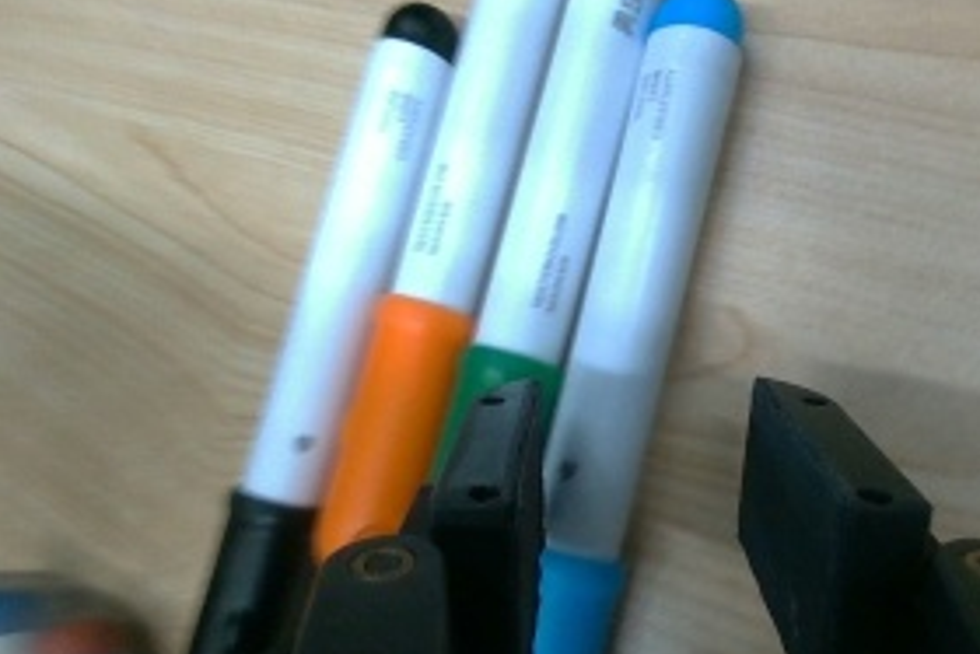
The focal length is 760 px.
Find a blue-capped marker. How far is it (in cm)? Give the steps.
Pixel: (624, 344)
Edge pixels: (558, 403), (653, 427)
Size in pixels = √((653 - 558)² + (427 - 403)²) = 98 px
Real size ≈ 1.5 cm
Depth = focal length × real size / size in pixels = 760 × 1.5 / 98 = 11.6 cm
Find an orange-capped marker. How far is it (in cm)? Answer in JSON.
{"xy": [407, 361], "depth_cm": 12.1}
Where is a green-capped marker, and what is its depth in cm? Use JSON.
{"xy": [530, 222], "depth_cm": 11.8}
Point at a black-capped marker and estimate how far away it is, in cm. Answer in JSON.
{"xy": [309, 344], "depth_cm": 12.8}
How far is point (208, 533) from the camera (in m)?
0.15
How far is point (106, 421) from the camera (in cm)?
15.8
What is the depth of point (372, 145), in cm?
12.8
